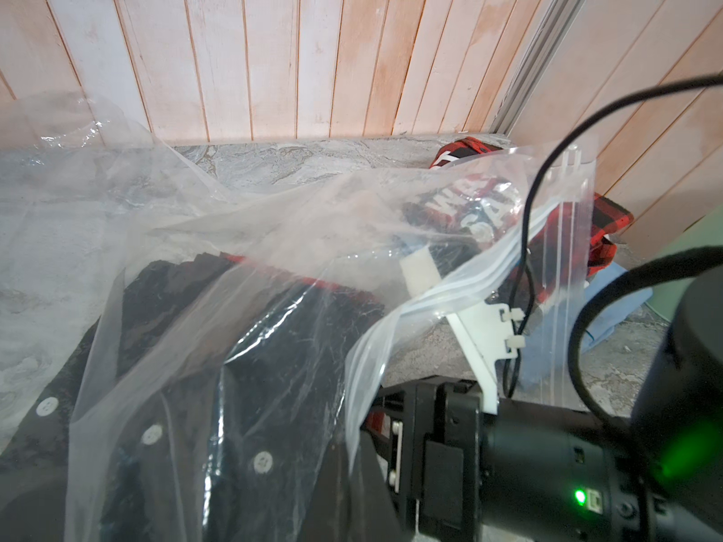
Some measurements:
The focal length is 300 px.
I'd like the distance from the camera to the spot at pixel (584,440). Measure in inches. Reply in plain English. The distance from the camera to the spot at pixel (584,440) is 5.1 inches.
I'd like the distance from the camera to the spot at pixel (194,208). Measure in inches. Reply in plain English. The distance from the camera to the spot at pixel (194,208) is 14.3 inches.
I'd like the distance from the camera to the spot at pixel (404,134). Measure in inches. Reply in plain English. The distance from the camera to the spot at pixel (404,134) is 24.8 inches.
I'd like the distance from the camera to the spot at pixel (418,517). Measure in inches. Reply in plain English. The distance from the camera to the spot at pixel (418,517) is 5.0 inches.
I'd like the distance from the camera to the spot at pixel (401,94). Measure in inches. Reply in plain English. The distance from the camera to the spot at pixel (401,94) is 22.5 inches.
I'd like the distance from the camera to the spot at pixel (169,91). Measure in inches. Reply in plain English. The distance from the camera to the spot at pixel (169,91) is 16.4 inches.
